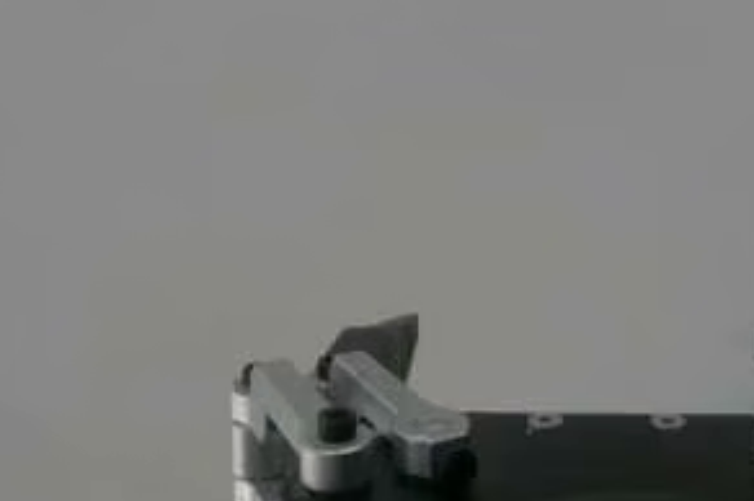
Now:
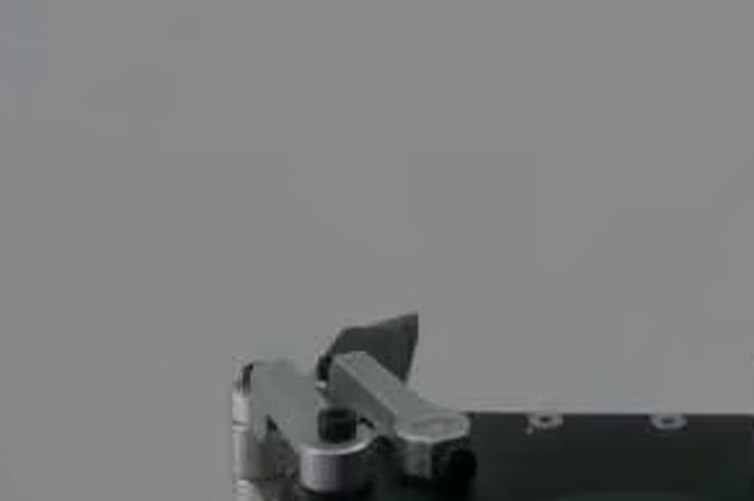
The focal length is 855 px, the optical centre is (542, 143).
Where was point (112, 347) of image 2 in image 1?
[301, 57]
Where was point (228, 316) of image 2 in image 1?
[380, 14]
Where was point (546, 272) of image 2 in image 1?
out of view
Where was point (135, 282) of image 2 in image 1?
[302, 6]
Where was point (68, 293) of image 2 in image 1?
[255, 26]
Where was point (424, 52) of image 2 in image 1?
out of view
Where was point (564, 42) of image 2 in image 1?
out of view
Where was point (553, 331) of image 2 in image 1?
out of view
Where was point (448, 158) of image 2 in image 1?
out of view
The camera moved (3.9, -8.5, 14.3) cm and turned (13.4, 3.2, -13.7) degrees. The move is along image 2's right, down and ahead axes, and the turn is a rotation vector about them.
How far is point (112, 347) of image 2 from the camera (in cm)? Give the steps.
Same point in image 1: (301, 57)
Lens distortion: small
With the camera's turn undone = (301, 57) rotated by (-13.4, -3.2, 13.7) degrees = (254, 195)
Parallax in y = 195 - 347 = -152 px
Pixels from centre = 195 - 143 = 52 px
Depth = (focal length · move down - pixels from centre · move ahead) / parallax = (855 · (-8.5) - 52 · 14.3) / (-152) = (-7267.5 - 743.6) / (-152) = -8011.1 / (-152) = 52.7 cm
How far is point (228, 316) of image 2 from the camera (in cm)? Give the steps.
Same point in image 1: (380, 14)
Lens distortion: small
With the camera's turn undone = (380, 14) rotated by (-13.4, -3.2, 13.7) degrees = (344, 173)
Parallax in y = 173 - 316 = -143 px
Pixels from centre = 173 - 143 = 30 px
Depth = (focal length · move down - pixels from centre · move ahead) / parallax = (855 · (-8.5) - 30 · 14.3) / (-143) = (-7267.5 - 429) / (-143) = -7696.5 / (-143) = 53.8 cm
